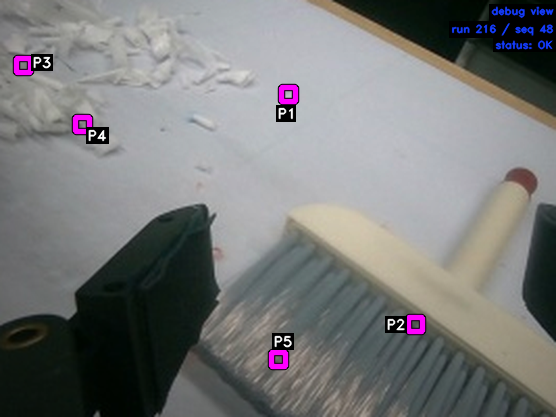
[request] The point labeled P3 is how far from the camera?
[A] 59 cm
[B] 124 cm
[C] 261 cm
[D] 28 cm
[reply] [D]
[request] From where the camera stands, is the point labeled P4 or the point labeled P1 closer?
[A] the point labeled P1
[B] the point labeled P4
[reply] [B]
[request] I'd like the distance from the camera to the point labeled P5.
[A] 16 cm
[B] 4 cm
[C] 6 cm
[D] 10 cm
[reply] [A]
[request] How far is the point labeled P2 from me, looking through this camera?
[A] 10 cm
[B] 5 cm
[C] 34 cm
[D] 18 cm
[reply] [D]
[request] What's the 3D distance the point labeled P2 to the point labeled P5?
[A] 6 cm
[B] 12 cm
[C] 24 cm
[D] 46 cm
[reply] [A]
